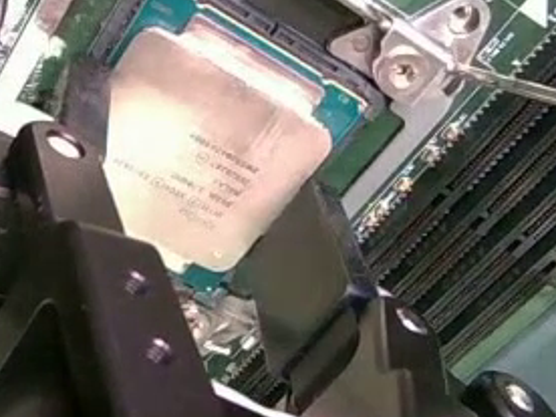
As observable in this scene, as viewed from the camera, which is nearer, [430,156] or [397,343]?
[397,343]

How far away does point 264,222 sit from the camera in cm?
15.9

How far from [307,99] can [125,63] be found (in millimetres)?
33

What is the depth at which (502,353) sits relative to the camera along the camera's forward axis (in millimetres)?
194

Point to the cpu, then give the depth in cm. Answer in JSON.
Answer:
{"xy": [210, 148], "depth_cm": 14.9}

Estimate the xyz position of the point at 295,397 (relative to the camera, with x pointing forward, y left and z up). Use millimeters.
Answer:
(123, -2, -29)

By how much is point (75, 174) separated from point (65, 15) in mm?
49

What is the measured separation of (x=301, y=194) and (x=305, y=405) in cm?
4.7

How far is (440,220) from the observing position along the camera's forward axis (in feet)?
0.563

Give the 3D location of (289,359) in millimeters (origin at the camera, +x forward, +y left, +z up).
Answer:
(128, -1, -24)

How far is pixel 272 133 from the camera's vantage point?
148 millimetres

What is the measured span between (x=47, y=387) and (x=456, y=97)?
106 millimetres

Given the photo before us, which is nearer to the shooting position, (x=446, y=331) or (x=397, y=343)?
(x=397, y=343)

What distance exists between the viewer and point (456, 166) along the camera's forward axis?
0.165 m

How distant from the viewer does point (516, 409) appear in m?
0.117

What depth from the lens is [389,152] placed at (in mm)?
162

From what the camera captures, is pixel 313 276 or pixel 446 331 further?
pixel 446 331

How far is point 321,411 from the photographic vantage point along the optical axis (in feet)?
0.374
